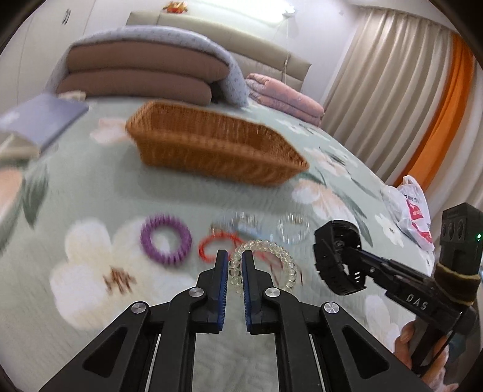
Please identify which of the pink folded quilt located at (x=285, y=98) and the surface at (x=82, y=186) is nearest the camera.
the surface at (x=82, y=186)

What's the length of the vector from the wicker basket located at (x=216, y=151) to the blue blanket located at (x=143, y=77)?
roughly 53.7 centimetres

does the wicker basket located at (x=216, y=151) sit closer to the lens than the blue blanket located at (x=143, y=77) does
Yes or no?
yes

